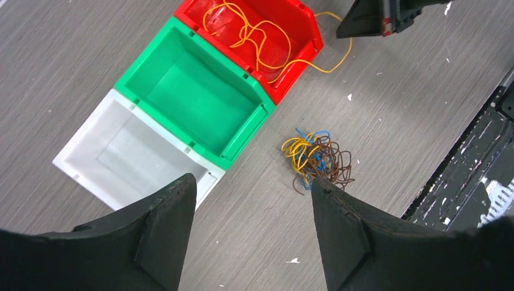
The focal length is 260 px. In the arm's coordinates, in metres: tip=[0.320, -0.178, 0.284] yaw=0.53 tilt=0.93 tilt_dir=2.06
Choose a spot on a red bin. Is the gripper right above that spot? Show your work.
Red bin: pixel (286, 12)
Where the gripper would land: (246, 168)
Error right in the image ≈ 0.055 m
Error up in the image ≈ 0.221 m
Image right, in the arm's axes = (cos(yaw), sin(yaw)) = (cos(0.53), sin(0.53)) = (0.863, 0.506)
Image up, in the arm's axes = (-sin(yaw), cos(yaw)) = (-0.506, 0.863)
Move = error right × image right + error up × image up = 0.055 × (0.863, 0.506) + 0.221 × (-0.506, 0.863) = (-0.064, 0.219) m
New position = tip + move = (0.320, -0.178) + (-0.064, 0.219) = (0.256, 0.041) m
Distance to move = √((-0.064)² + 0.219²) = 0.228 m
Lined up (within 0.02 m)? 0.228 ≥ 0.02, so no
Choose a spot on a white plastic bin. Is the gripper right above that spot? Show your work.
White plastic bin: pixel (123, 157)
Where the gripper would land: (246, 168)
Error right in the image ≈ -0.191 m
Error up in the image ≈ 0.017 m
Image right, in the arm's axes = (cos(yaw), sin(yaw)) = (cos(0.53), sin(0.53)) = (0.863, 0.506)
Image up, in the arm's axes = (-sin(yaw), cos(yaw)) = (-0.506, 0.863)
Move = error right × image right + error up × image up = -0.191 × (0.863, 0.506) + 0.017 × (-0.506, 0.863) = (-0.173, -0.082) m
New position = tip + move = (0.320, -0.178) + (-0.173, -0.082) = (0.147, -0.260) m
Distance to move = √((-0.173)² + (-0.082)²) = 0.191 m
Lined up (within 0.02 m)? 0.191 ≥ 0.02, so no
